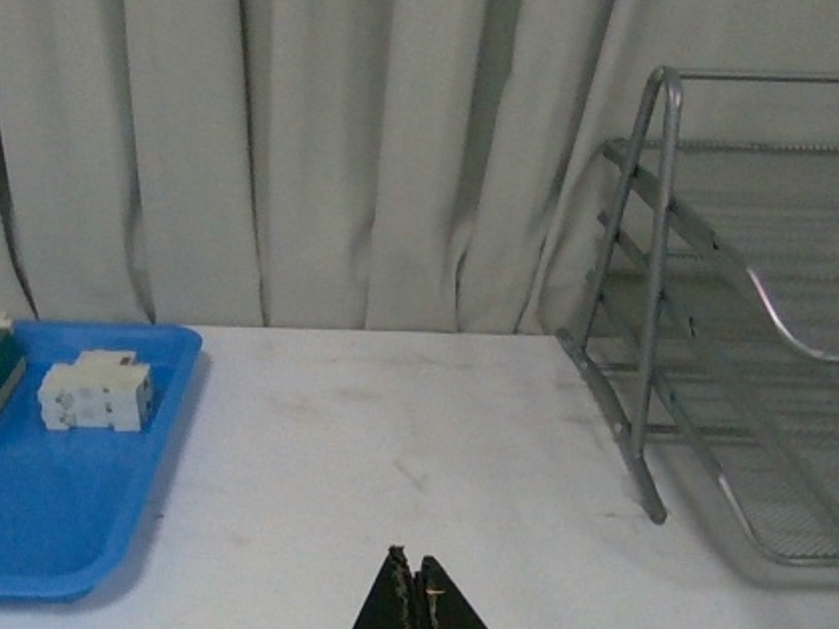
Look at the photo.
After a quarter turn to the right, which edge would the white block located at x=98, y=394 be closer to, the bottom or top?

top

Suppose two copies of the white block located at x=98, y=394 slid sideways at the same speed in opposite directions. Which way, right or left, is the one that exits the photo last going?

right

